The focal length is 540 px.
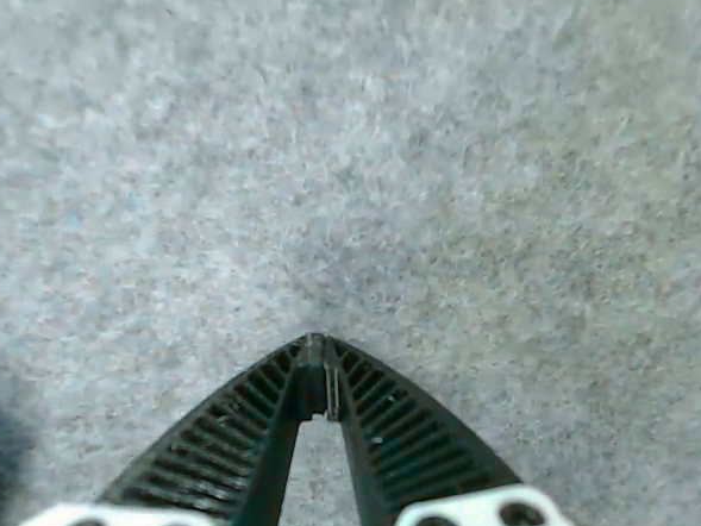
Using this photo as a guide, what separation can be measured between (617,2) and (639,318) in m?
0.069

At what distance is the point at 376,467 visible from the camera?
0.087 m

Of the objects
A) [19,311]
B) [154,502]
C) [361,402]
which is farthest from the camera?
[19,311]

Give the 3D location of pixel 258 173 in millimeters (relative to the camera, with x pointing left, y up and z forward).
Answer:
(20, 19, 117)

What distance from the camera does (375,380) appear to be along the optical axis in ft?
0.363

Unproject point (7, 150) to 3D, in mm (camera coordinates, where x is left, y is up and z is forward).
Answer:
(73, 24, 116)

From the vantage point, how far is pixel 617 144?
0.119 m

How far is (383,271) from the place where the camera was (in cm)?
12.3

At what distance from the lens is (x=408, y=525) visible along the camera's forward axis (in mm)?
72

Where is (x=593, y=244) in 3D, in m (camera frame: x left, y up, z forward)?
(-0.055, 0.004, 0.123)

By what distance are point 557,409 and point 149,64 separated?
0.120m

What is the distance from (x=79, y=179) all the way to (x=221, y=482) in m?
0.073

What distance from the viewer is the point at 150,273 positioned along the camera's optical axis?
122 mm

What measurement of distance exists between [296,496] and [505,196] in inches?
3.46

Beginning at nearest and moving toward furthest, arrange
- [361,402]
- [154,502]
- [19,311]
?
[154,502] < [361,402] < [19,311]

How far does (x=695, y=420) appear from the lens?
133 millimetres

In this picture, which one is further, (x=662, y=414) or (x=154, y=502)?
(x=662, y=414)

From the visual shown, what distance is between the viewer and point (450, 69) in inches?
4.50

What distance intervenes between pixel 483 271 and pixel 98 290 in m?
0.087

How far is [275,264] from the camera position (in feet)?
0.399

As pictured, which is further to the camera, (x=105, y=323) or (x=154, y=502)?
(x=105, y=323)

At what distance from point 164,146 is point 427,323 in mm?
70
